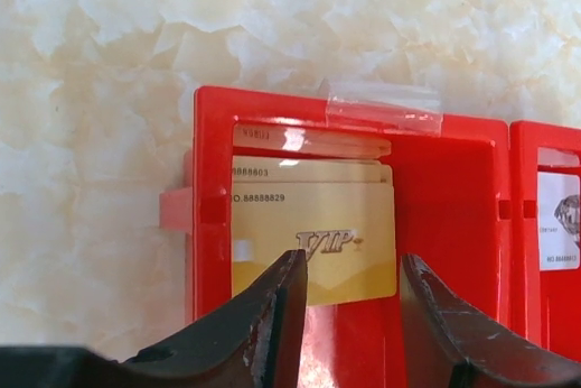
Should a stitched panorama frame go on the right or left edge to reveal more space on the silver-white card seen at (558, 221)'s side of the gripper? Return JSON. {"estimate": "right"}
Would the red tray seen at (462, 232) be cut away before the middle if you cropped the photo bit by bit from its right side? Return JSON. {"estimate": "yes"}
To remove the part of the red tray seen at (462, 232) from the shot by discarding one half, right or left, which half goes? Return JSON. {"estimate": "right"}
